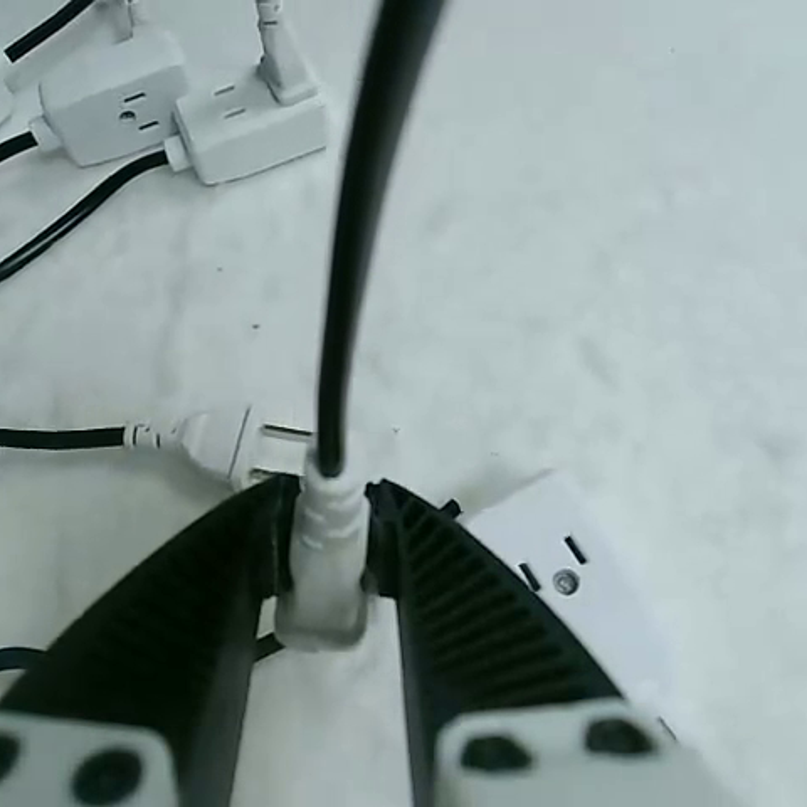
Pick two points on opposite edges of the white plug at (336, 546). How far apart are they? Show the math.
Real size ~ 1.3 cm
Endpoints: (291, 542), (366, 550)
Size in the image = sqrt((366 - 291)**2 + (550 - 542)**2) = 75 px
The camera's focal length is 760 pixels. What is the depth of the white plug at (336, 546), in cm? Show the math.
Distance = focal length * real size / size in the image = 760 * 1.3 / 75 = 13.2 cm
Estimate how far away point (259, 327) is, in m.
0.23
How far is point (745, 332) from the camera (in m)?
0.21
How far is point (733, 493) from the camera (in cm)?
19.0
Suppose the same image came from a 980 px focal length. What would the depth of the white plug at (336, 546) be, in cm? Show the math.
Distance = focal length * real size / size in the image = 980 * 1.3 / 75 = 17.0 cm
